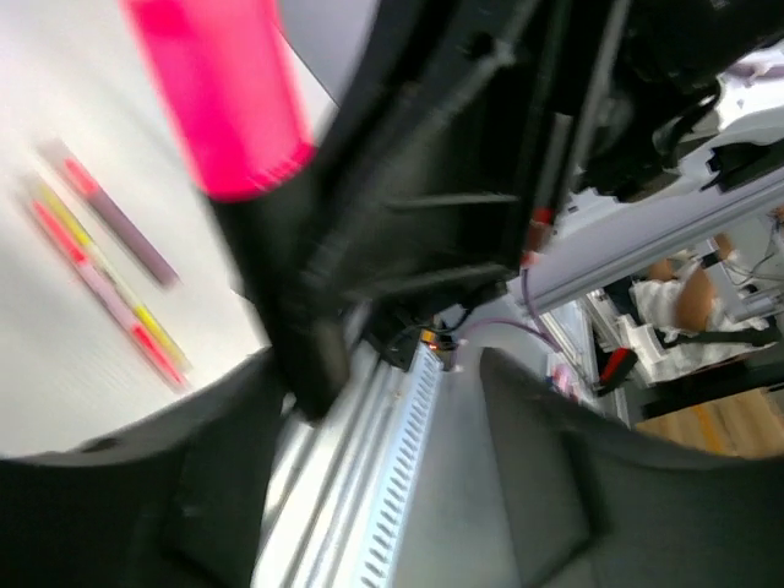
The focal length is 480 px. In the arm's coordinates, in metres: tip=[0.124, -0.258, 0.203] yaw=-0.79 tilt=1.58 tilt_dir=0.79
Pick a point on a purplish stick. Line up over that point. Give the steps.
Purplish stick: pixel (116, 226)
Where the gripper would land: (114, 502)
Gap right in the image ≈ -0.066 m
Gap up in the image ≈ 0.164 m
Image right, in the arm's axes = (cos(yaw), sin(yaw)) = (cos(-0.79), sin(-0.79)) = (0.704, -0.710)
Image up, in the arm's axes = (-sin(yaw), cos(yaw)) = (0.710, 0.704)
Move = gap right × image right + gap up × image up = -0.066 × (0.704, -0.710) + 0.164 × (0.710, 0.704) = (0.070, 0.162) m
Target = tip + move = (0.124, -0.258) + (0.070, 0.162) = (0.194, -0.096) m
Length of the move = √(0.070² + 0.162²) = 0.176 m
Already lined up (within 0.02 m)? 0.176 ≥ 0.02, so no
